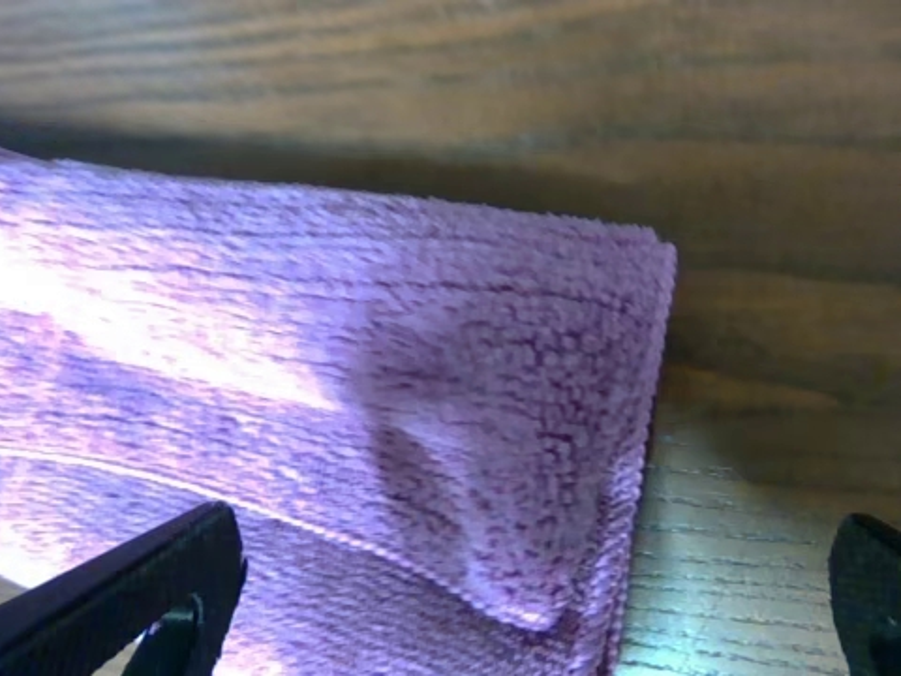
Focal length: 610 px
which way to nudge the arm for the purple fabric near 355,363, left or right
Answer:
I'd say left.
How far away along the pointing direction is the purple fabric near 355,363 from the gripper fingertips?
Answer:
Approx. 25 mm.
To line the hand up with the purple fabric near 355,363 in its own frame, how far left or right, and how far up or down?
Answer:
Move the gripper 31 mm to the left and 21 mm up.
